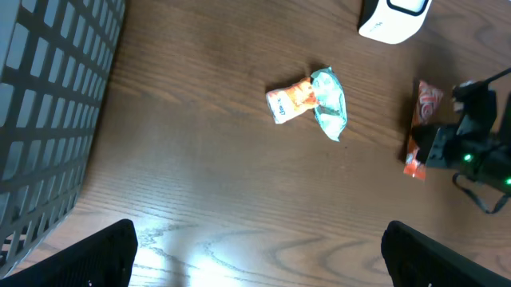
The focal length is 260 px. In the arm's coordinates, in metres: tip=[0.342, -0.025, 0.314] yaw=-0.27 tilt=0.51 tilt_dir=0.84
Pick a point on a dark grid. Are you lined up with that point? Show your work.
Dark grid: pixel (45, 142)
Where the gripper would land: (207, 164)
Gap right in the image ≈ -0.140 m
Gap up in the image ≈ 0.034 m
Image right, in the arm's axes = (cos(yaw), sin(yaw)) = (cos(-0.27), sin(-0.27)) = (0.964, -0.267)
Image up, in the arm's axes = (-sin(yaw), cos(yaw)) = (0.267, 0.964)
Move = gap right · image right + gap up · image up = -0.140 · (0.964, -0.267) + 0.034 · (0.267, 0.964) = (-0.126, 0.070) m
New position = tip + move = (0.342, -0.025) + (-0.126, 0.070) = (0.216, 0.045) m
Length of the move = √((-0.126)² + 0.070²) = 0.144 m
Lined up (within 0.02 m)? 0.144 ≥ 0.02, so no
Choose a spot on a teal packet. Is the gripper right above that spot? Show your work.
Teal packet: pixel (330, 110)
Where the gripper would land: (207, 164)
Gap right in the image ≈ 0.190 m
Gap up in the image ≈ 0.088 m
Image right, in the arm's axes = (cos(yaw), sin(yaw)) = (cos(-0.27), sin(-0.27)) = (0.964, -0.267)
Image up, in the arm's axes = (-sin(yaw), cos(yaw)) = (0.267, 0.964)
Move = gap right · image right + gap up · image up = 0.190 · (0.964, -0.267) + 0.088 · (0.267, 0.964) = (0.207, 0.034) m
New position = tip + move = (0.342, -0.025) + (0.207, 0.034) = (0.549, 0.009) m
Length of the move = √(0.207² + 0.034²) = 0.210 m
Lined up (within 0.02 m)? 0.210 ≥ 0.02, so no
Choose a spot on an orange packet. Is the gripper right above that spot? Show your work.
Orange packet: pixel (291, 100)
Where the gripper would land: (207, 164)
Gap right in the image ≈ 0.125 m
Gap up in the image ≈ 0.101 m
Image right, in the arm's axes = (cos(yaw), sin(yaw)) = (cos(-0.27), sin(-0.27)) = (0.964, -0.267)
Image up, in the arm's axes = (-sin(yaw), cos(yaw)) = (0.267, 0.964)
Move = gap right · image right + gap up · image up = 0.125 · (0.964, -0.267) + 0.101 · (0.267, 0.964) = (0.147, 0.064) m
New position = tip + move = (0.342, -0.025) + (0.147, 0.064) = (0.489, 0.039) m
Length of the move = √(0.147² + 0.064²) = 0.160 m
Lined up (within 0.02 m)? 0.160 ≥ 0.02, so no
